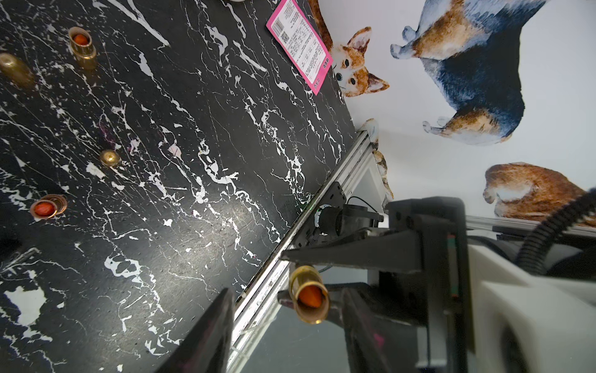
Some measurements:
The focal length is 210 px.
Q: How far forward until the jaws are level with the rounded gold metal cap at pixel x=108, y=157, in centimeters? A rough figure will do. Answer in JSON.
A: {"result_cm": 16}
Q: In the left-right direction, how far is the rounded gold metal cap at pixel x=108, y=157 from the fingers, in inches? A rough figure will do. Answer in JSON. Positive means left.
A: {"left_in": 8}
